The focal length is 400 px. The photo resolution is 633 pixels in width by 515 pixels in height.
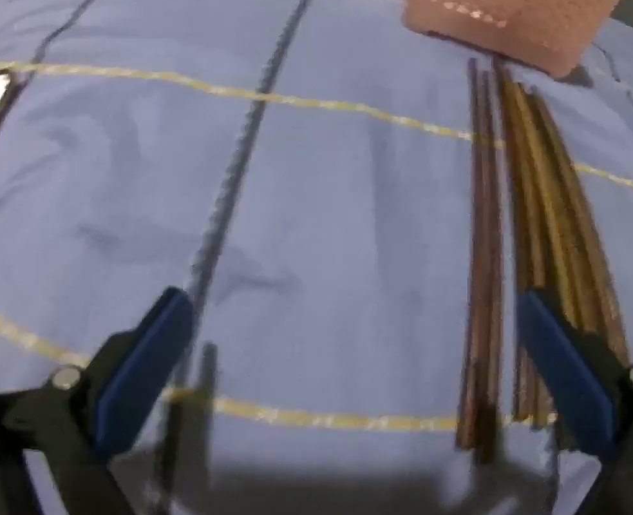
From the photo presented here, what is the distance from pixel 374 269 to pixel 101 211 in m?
0.116

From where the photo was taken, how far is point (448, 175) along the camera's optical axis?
177 millimetres

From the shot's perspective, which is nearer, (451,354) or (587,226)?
(451,354)

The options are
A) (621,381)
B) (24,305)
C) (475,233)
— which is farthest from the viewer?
(475,233)

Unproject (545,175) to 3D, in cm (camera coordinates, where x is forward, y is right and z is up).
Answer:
(18.2, 12.1, 4.0)

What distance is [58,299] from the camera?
136mm

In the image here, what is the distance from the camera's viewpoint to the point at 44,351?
0.127 meters

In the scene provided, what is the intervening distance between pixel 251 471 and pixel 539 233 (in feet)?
0.531

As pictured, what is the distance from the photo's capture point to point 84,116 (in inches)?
6.44

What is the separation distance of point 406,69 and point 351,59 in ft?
0.105

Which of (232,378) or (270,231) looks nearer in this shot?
(232,378)

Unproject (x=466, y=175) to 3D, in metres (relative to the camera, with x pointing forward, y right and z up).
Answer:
(0.179, 0.072, 0.038)

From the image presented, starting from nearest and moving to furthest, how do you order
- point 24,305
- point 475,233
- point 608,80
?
point 24,305
point 475,233
point 608,80

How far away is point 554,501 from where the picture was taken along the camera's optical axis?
124mm

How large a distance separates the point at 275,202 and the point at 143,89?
93 mm

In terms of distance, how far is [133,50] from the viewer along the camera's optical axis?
0.593 ft

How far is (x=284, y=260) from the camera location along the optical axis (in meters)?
0.155

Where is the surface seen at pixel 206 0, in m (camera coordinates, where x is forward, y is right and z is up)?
(0.200, -0.072, 0.153)

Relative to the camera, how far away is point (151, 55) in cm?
18.1

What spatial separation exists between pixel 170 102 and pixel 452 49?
17.0 centimetres

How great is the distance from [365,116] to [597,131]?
0.542ft

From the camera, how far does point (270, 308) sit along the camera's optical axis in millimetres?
148

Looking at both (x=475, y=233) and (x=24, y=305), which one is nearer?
(x=24, y=305)
